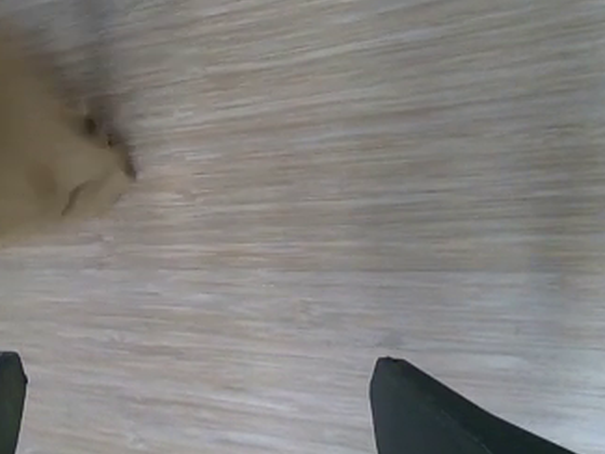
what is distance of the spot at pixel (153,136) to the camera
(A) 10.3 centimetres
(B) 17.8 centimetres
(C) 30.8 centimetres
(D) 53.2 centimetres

(C)

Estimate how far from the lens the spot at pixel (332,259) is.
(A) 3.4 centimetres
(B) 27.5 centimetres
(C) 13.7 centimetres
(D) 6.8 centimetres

(B)

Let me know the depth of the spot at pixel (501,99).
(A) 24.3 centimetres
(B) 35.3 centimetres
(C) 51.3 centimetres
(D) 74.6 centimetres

(A)

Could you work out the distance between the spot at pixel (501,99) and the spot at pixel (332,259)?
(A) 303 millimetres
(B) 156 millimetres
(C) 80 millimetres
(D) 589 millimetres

(C)

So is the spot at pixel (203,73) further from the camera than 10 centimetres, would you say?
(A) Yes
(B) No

(A)

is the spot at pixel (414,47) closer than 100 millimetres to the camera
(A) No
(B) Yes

(A)

